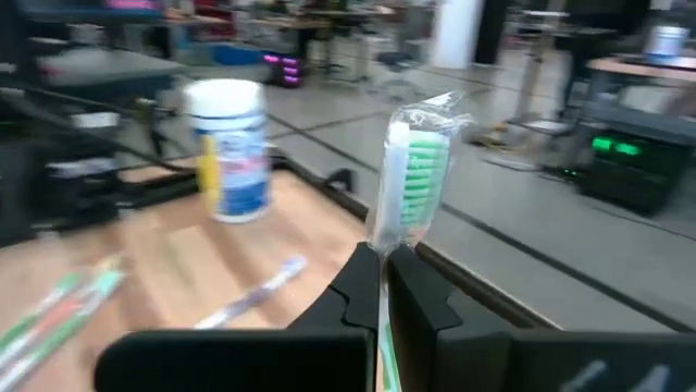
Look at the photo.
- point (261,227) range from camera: 58.1 centimeters
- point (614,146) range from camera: 231.1 centimeters
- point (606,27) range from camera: 270.0 centimeters
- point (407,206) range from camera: 8.7 centimeters
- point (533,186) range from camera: 263.8 centimeters
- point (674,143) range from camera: 207.6 centimeters
